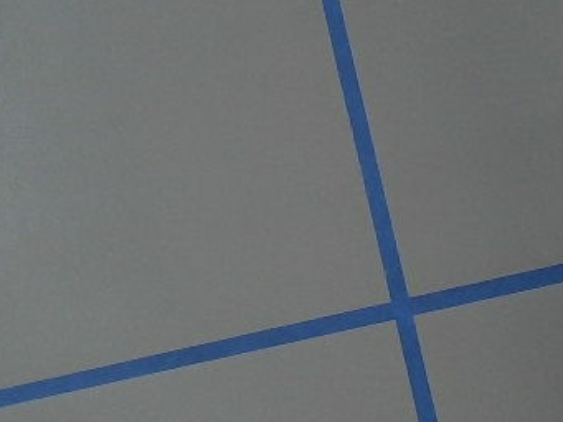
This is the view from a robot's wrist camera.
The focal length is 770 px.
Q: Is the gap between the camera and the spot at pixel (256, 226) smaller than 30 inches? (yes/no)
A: yes
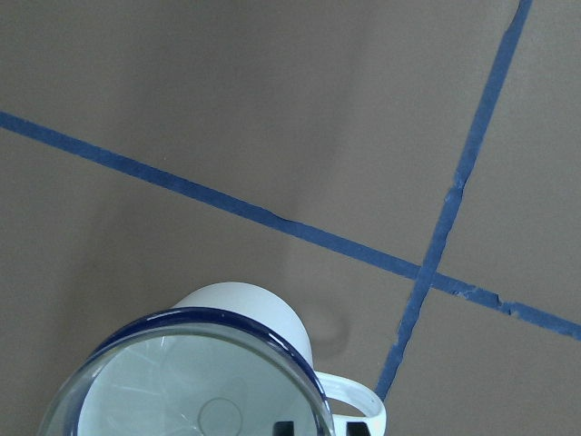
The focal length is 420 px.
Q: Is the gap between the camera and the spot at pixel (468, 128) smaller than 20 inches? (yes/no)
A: yes
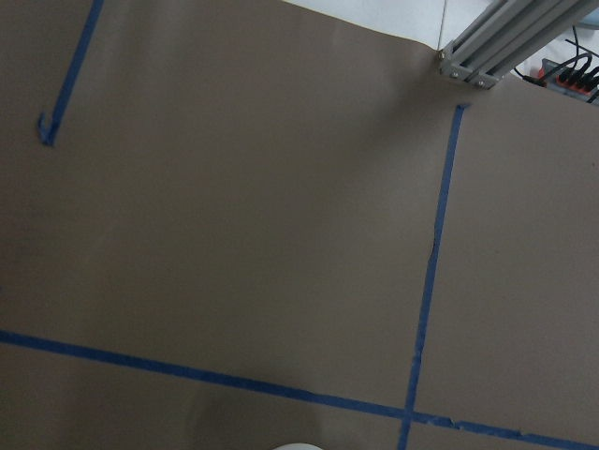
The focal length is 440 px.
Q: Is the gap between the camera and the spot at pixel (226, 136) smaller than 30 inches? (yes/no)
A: yes
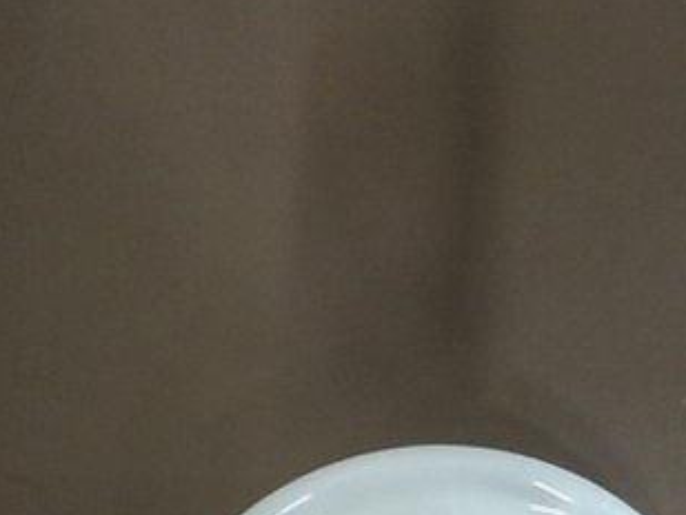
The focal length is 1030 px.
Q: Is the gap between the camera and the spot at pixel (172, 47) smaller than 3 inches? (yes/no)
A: no
